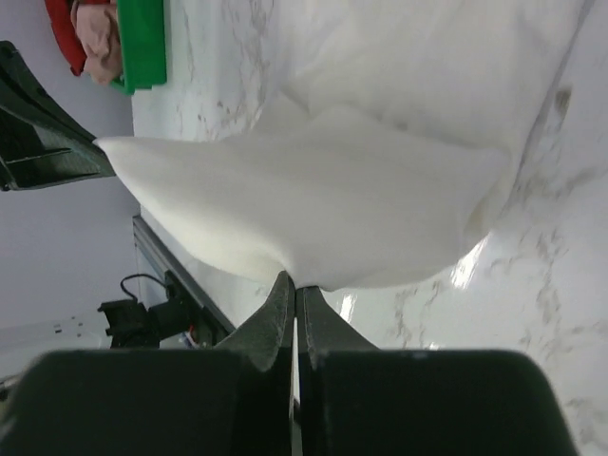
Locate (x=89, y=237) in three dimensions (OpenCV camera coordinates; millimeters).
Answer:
(-475, 20, 824)

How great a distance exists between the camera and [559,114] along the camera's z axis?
0.186 m

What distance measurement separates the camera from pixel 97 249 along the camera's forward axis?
2.779 ft

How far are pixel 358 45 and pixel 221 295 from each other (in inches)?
16.11

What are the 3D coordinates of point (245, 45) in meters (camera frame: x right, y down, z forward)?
(-0.058, -0.189, 0.379)

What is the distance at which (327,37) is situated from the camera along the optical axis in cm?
29.3

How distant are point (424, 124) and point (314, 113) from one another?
103 mm

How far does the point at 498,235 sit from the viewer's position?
0.223 meters

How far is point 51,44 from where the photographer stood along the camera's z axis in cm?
63.0

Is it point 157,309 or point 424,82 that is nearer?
point 424,82

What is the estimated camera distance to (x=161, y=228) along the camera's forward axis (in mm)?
727

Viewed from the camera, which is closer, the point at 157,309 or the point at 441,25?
the point at 441,25

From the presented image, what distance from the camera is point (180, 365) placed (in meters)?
0.033

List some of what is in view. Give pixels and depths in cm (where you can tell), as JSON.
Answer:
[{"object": "cream-white t-shirt", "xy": [313, 190]}, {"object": "green crate", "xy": [141, 43], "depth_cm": 50.0}]

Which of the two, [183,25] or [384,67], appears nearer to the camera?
[384,67]

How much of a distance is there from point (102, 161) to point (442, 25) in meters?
0.247

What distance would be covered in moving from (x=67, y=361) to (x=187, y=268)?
0.653 m

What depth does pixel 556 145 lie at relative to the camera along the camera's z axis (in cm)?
19.0
